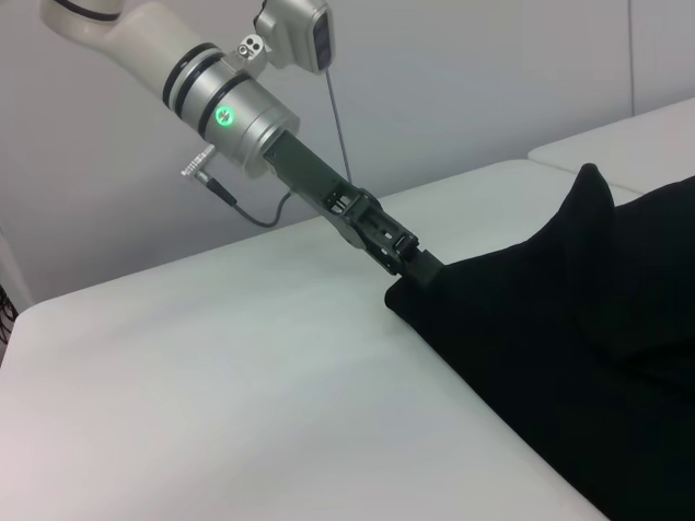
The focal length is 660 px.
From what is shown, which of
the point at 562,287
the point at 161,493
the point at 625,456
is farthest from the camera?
the point at 562,287

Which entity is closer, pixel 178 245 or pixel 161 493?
pixel 161 493

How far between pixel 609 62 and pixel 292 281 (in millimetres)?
524

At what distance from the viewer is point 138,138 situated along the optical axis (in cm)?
73.0

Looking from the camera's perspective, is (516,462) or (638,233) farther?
(638,233)

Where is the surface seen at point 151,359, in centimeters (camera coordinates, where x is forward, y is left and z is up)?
(53.7, 15.7, -8.0)

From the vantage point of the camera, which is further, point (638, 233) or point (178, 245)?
point (178, 245)

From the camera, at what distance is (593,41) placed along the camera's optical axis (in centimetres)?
83.4

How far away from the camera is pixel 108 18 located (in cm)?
47.0

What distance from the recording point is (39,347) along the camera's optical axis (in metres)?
0.603

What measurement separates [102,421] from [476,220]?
390 mm

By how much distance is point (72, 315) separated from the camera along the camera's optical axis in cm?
65.5

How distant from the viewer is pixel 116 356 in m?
0.556

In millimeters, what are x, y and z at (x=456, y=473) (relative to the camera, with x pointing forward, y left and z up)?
(345, -57, -110)

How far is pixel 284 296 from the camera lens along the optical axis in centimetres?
59.5

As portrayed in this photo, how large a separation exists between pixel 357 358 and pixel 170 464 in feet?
0.464

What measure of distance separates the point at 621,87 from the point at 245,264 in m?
0.546

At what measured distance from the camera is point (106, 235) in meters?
0.758

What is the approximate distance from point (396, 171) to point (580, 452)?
0.528 metres

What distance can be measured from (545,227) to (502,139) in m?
0.296

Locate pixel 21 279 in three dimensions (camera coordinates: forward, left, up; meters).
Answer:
(0.754, 0.365, -0.022)

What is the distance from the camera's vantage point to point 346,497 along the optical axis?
34.6 cm

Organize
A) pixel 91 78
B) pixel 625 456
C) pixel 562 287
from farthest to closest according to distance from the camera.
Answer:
pixel 91 78, pixel 562 287, pixel 625 456
